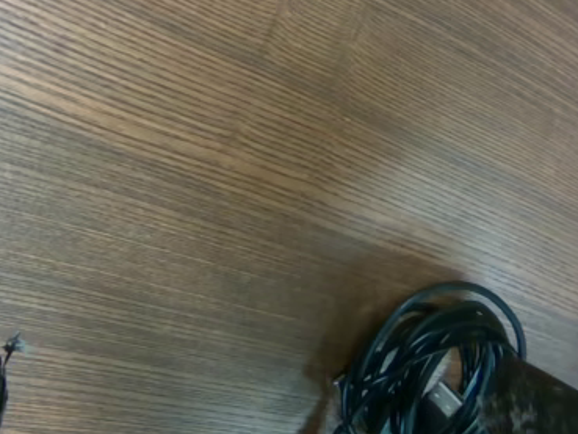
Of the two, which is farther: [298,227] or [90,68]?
[298,227]

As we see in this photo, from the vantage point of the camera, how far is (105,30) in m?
0.188

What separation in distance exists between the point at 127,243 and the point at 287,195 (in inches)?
2.87

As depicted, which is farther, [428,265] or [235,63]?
[428,265]

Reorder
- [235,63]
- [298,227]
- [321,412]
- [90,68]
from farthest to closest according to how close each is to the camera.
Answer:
[321,412], [298,227], [235,63], [90,68]

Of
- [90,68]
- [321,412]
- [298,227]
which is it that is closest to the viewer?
[90,68]

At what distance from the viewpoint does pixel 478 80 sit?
266mm

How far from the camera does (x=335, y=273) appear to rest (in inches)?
9.69

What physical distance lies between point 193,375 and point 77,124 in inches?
4.61

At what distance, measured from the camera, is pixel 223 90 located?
21.0 cm

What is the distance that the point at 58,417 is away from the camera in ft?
0.659

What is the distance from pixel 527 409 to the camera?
0.285 ft

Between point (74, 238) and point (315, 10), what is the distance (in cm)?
14.2

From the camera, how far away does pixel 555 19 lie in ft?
0.926

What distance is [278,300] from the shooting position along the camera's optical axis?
23.5 centimetres

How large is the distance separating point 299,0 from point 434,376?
0.201 metres

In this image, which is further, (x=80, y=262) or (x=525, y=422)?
(x=80, y=262)

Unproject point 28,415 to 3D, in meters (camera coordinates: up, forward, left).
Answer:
(-0.079, 0.196, 0.103)

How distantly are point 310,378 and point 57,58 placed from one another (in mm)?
180

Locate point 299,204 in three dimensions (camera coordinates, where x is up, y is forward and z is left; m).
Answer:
(0.006, 0.233, -0.005)

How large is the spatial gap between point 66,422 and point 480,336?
197 millimetres

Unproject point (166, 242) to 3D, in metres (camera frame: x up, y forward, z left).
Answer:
(-0.010, 0.209, 0.051)

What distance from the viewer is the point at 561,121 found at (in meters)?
0.295
